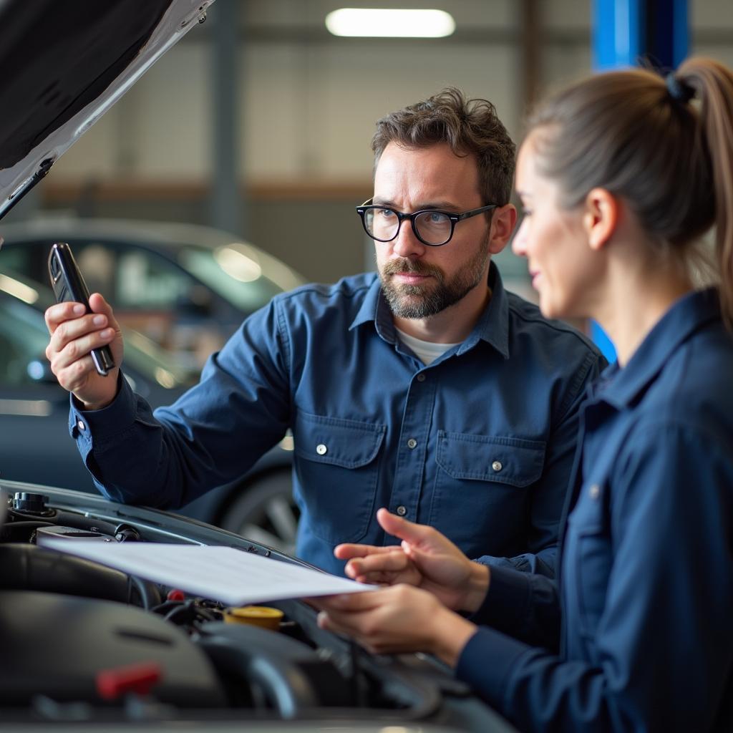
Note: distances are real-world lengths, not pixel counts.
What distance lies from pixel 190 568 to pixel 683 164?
2.54ft

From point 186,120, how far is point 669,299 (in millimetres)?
12818

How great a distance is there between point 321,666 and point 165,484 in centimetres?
102

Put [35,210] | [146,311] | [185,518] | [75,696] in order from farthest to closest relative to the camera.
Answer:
[35,210] → [146,311] → [185,518] → [75,696]

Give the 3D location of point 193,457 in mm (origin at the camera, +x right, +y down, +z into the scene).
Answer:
(-354, 187, 2209)

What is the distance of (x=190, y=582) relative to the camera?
1229 millimetres

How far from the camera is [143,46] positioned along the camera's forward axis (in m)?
1.73

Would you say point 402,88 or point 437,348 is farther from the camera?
point 402,88

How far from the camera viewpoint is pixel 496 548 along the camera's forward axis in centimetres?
212

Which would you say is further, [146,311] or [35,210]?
[35,210]

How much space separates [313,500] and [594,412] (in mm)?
923

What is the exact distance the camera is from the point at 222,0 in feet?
43.1

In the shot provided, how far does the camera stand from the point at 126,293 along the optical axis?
22.0 feet

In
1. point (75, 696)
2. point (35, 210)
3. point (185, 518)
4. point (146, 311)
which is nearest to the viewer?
point (75, 696)

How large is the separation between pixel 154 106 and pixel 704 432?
13137 millimetres

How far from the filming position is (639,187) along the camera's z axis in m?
1.29

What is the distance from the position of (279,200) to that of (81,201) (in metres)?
4.14

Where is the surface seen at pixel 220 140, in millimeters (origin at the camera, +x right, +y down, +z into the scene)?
(-1802, -2781, 13289)

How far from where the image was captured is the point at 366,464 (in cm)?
216

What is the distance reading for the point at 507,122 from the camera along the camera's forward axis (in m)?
13.4

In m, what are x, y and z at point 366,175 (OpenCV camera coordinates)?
(0.00, -2.40, 13.57)

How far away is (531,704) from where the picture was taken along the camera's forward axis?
125 centimetres

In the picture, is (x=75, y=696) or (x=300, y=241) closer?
(x=75, y=696)
